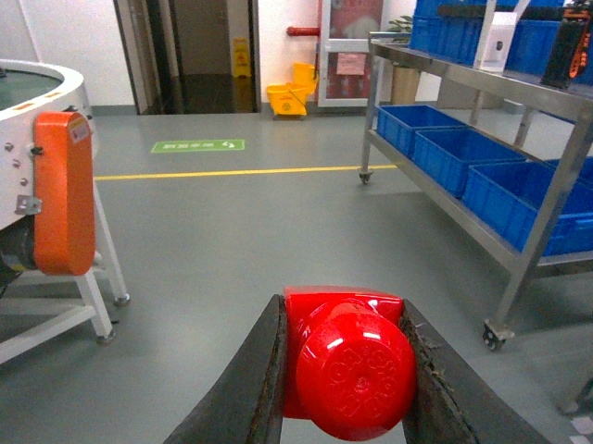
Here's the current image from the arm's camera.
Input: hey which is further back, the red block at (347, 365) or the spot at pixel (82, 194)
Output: the spot at pixel (82, 194)
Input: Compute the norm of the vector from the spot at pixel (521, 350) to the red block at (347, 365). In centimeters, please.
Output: around 159.8 cm
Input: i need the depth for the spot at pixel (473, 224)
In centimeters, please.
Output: around 140.8 cm
